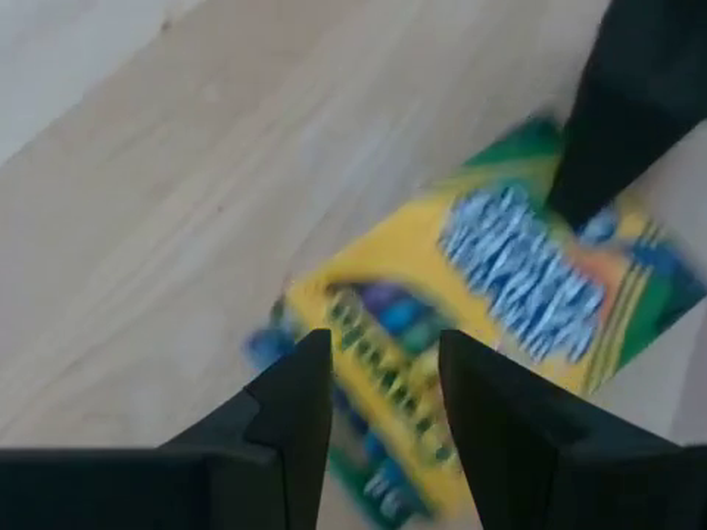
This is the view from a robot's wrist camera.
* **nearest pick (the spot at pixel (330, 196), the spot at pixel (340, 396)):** the spot at pixel (340, 396)
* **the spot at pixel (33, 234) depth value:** 14.9 cm
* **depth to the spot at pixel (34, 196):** 15.4 cm
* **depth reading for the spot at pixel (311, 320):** 14.0 cm
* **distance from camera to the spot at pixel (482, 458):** 8.2 cm
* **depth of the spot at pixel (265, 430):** 6.2 cm
